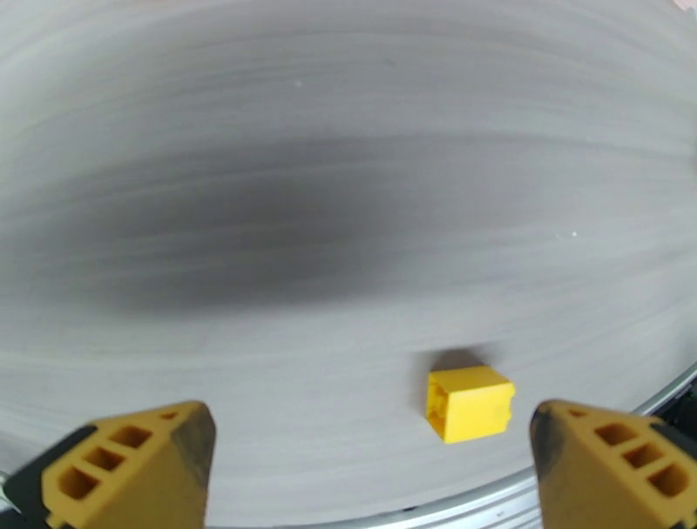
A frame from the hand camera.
camera depth of pixel 435,171 - 195 mm.
3D dist pixel 471,294 to pixel 642,64 - 302 mm.
depth at pixel 642,64 - 233 mm.
